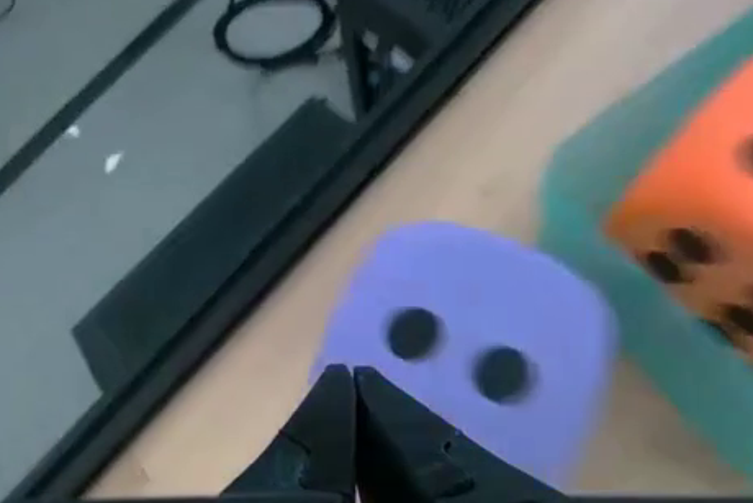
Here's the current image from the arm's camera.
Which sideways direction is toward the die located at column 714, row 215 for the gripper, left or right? Right.
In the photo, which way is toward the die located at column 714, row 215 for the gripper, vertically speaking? Up.
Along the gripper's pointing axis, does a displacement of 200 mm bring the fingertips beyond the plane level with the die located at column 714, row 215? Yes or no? Yes.
